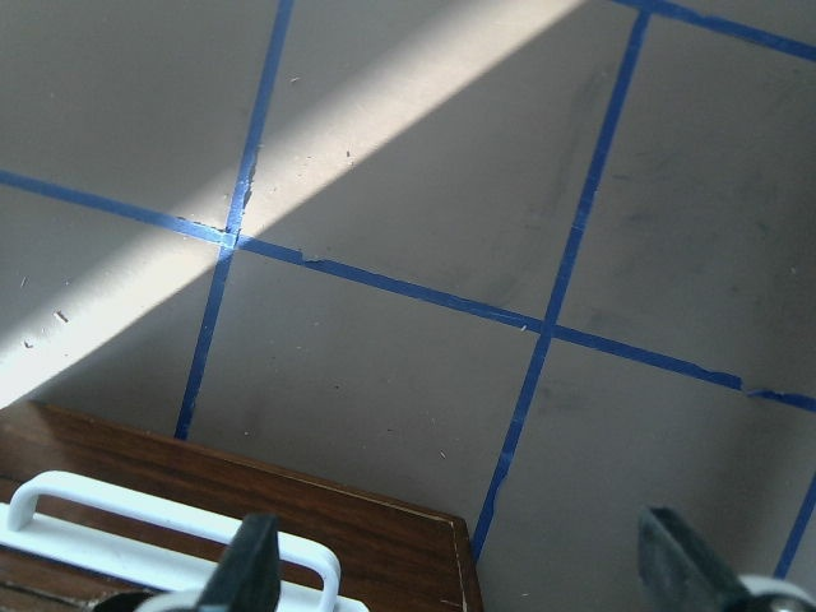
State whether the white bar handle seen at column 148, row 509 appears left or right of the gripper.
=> Left.
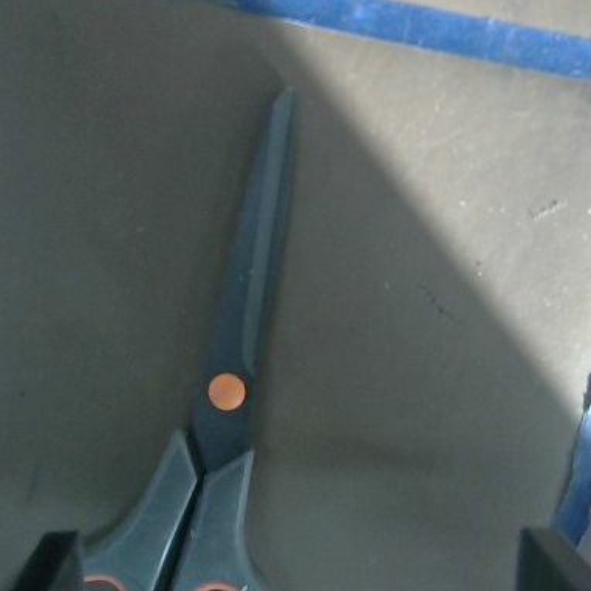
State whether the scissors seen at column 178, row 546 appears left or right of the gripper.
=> Left.
